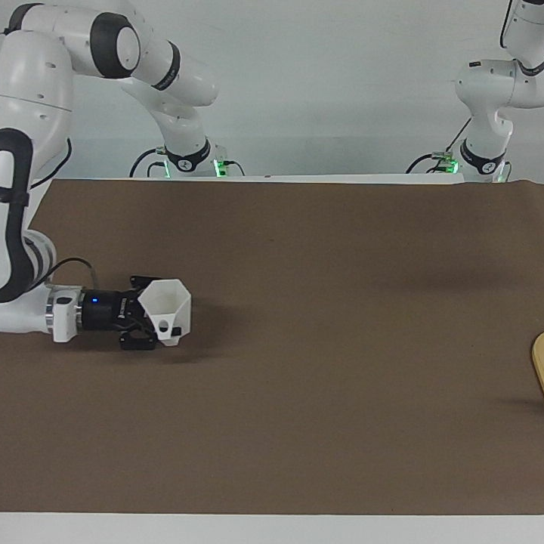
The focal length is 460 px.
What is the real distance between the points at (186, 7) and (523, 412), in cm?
148.0
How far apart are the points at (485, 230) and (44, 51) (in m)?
0.959
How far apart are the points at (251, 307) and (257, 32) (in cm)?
100.6
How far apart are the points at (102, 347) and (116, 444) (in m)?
0.208
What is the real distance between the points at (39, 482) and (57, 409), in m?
0.130
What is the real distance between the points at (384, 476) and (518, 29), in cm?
94.5
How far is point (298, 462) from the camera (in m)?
0.832
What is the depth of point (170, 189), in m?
1.223
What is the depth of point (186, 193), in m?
1.215
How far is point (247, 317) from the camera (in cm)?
100.1
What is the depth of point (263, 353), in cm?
95.5
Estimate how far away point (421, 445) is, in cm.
85.3
